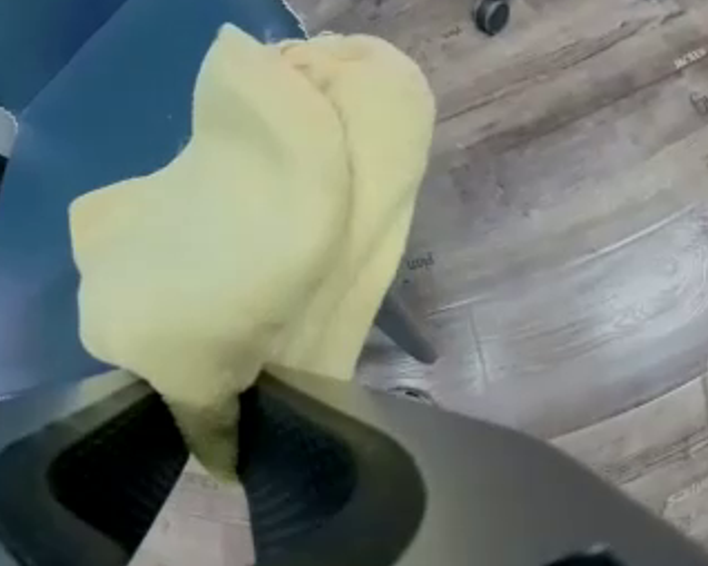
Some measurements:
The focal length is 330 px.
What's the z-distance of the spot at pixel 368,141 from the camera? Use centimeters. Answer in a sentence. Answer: Its depth is about 10.5 cm.
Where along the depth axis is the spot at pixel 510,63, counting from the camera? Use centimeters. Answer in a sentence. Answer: I'd estimate 53.2 cm.
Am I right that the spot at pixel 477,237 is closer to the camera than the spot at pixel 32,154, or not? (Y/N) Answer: N
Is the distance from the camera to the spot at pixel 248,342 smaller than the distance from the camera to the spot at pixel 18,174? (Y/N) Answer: Y
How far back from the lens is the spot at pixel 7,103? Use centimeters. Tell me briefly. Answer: 23.2 cm or so.
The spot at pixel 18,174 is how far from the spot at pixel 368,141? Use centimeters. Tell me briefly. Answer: 38.2 cm
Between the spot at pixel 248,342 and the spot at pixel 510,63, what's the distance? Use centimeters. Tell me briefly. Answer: Best guess: 66.1 cm.
